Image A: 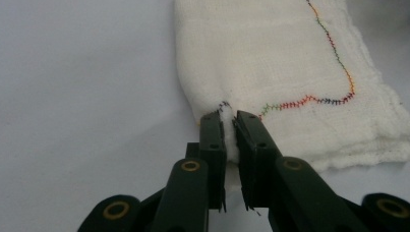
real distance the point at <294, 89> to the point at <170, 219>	9 centimeters.
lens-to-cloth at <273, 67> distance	12 centimeters.
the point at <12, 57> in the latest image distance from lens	13 centimeters.
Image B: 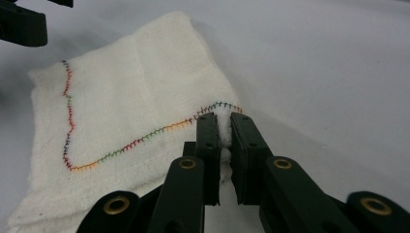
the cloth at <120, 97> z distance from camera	14 centimeters.
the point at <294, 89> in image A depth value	11 centimeters.
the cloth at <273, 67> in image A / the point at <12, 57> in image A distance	15 centimeters.
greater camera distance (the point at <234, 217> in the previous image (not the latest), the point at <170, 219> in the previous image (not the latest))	The point at <234, 217> in the previous image (not the latest).
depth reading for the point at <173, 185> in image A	6 centimeters.
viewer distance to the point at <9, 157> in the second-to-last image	10 centimeters.
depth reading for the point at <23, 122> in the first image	11 centimeters.
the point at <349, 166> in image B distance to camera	10 centimeters.
